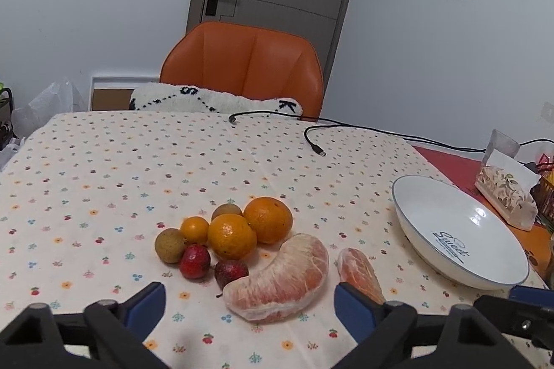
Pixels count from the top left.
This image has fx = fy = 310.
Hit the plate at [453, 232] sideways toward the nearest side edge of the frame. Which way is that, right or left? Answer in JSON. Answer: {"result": "right"}
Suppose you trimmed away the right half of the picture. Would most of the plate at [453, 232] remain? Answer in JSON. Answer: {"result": "no"}
